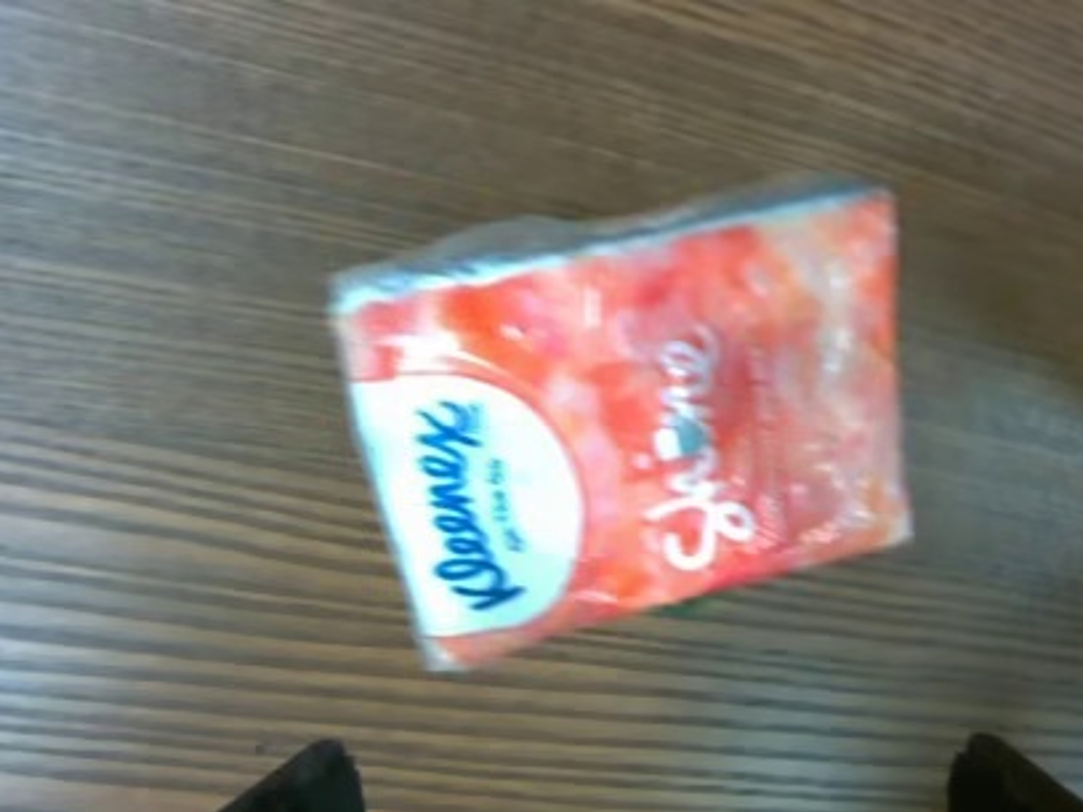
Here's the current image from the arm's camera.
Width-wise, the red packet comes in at 7.0 centimetres.
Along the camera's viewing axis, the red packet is 10.8 centimetres out.
